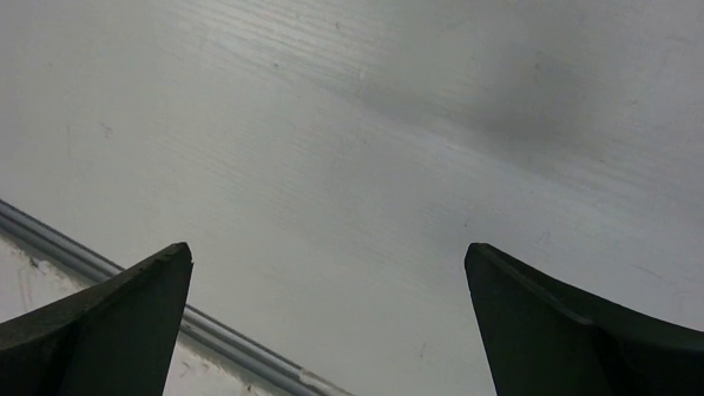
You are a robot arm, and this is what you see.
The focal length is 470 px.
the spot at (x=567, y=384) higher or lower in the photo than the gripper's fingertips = Lower.
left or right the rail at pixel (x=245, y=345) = Left.
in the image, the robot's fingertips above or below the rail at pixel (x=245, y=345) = Above.
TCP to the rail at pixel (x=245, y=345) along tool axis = 2.2 inches.
